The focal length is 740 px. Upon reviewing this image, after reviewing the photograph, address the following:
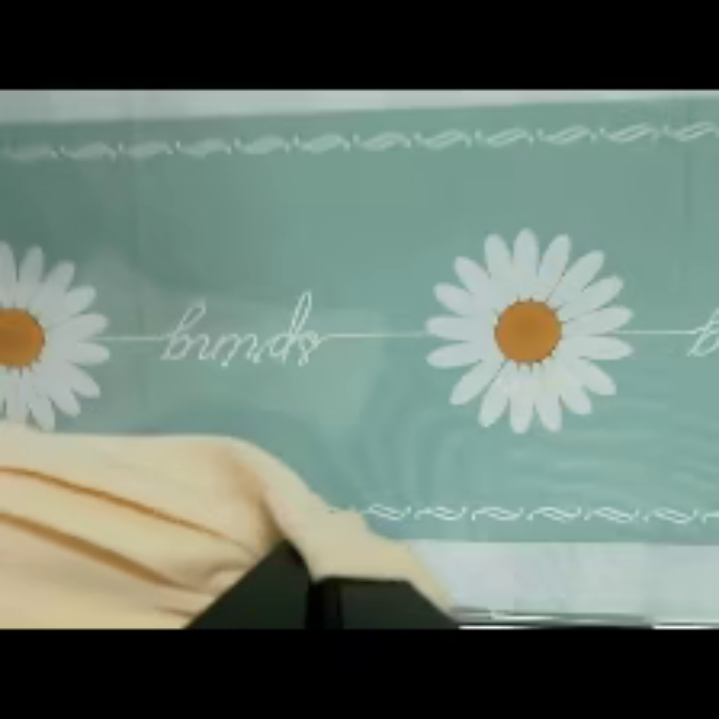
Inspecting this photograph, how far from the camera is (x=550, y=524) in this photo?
1.575 ft

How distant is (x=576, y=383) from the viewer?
461 millimetres

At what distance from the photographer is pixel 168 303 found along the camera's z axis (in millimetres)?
465

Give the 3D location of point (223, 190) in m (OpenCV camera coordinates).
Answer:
(-0.055, -0.128, 0.452)

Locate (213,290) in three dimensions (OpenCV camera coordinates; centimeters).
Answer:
(-6.2, -6.9, 46.2)

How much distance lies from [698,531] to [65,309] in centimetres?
42.9

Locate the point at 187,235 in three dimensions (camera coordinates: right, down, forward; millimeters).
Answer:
(-77, -102, 458)

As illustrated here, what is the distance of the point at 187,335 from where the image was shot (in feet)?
1.535

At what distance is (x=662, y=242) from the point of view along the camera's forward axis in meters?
0.444

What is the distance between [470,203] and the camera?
0.447 m

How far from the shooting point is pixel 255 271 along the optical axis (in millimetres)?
459

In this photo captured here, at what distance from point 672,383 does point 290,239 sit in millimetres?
253

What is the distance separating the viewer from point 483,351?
18.14 inches

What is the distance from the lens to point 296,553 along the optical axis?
170 mm

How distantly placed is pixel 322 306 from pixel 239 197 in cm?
8.4

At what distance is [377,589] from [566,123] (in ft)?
1.237

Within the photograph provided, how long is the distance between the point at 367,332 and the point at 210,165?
141 millimetres

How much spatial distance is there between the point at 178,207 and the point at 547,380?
254 millimetres
